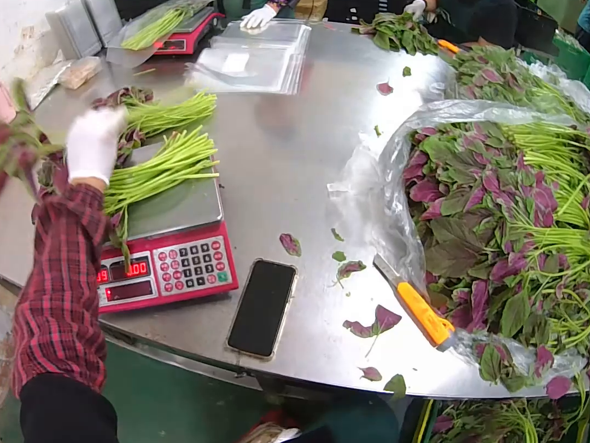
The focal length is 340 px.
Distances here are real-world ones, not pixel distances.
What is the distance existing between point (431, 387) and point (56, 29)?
1.69m

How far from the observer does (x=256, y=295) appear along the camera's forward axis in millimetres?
548

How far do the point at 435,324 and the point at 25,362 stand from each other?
0.56 meters

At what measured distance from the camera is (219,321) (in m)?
0.53

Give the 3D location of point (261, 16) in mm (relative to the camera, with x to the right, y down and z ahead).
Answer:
(-114, -838, 1190)

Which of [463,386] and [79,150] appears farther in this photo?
[463,386]

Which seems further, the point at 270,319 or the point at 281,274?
the point at 281,274

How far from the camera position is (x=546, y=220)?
0.48 metres

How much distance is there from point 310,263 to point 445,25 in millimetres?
1286

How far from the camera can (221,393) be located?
1064mm

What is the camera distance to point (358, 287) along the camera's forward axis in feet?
1.87

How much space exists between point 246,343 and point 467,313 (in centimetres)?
36.7

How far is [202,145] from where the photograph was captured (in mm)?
582

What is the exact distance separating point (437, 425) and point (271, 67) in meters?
1.14

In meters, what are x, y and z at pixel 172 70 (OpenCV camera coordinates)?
(-0.437, -0.560, 1.087)

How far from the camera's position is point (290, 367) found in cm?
49.0

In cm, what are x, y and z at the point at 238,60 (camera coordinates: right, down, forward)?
(-17.1, -51.9, 98.7)

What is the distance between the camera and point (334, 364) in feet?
1.61

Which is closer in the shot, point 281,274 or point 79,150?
point 79,150

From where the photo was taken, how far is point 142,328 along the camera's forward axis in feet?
1.69

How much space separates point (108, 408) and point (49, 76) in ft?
4.69
